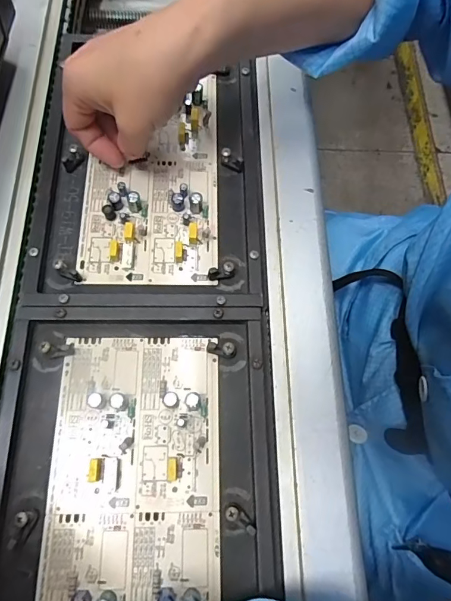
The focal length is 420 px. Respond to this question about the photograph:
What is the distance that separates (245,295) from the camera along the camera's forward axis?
29.8 cm

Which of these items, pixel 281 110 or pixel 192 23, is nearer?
pixel 192 23

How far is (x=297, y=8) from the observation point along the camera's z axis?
0.26 meters

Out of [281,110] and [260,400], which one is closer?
[260,400]

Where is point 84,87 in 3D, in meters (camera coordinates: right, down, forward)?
(-0.090, -0.136, 0.261)

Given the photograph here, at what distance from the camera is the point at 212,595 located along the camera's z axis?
24.5 centimetres

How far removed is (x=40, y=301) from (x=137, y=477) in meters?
0.13

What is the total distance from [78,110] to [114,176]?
60 millimetres

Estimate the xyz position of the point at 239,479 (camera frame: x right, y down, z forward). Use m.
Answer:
(0.009, 0.113, 0.268)

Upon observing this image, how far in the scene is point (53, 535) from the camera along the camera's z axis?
0.821ft

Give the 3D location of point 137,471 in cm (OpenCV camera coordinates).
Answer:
(-5.6, 10.7, 26.4)

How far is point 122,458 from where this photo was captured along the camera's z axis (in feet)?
0.87

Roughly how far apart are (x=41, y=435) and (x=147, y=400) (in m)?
0.07

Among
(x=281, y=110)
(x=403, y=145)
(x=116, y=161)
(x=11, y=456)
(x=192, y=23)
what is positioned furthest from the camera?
(x=403, y=145)

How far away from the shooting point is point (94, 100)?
268 millimetres

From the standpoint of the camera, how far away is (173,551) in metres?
0.25

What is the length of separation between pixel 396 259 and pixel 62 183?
329mm

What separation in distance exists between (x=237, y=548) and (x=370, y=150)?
136.9 cm

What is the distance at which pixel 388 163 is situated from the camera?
4.477 feet

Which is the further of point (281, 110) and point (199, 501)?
point (281, 110)

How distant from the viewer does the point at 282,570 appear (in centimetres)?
24.7

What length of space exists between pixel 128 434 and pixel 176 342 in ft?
0.22

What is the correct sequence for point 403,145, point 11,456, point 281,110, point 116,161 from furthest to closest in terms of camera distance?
point 403,145
point 281,110
point 116,161
point 11,456
